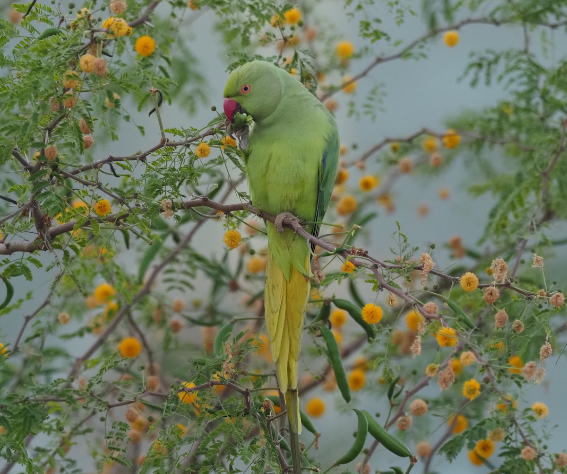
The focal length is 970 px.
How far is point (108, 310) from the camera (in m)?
1.034
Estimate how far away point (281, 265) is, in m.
0.891
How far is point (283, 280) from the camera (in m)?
0.890
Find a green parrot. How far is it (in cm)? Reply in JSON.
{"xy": [283, 191], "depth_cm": 88.9}
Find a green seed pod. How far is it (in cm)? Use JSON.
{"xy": [336, 363], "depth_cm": 85.5}
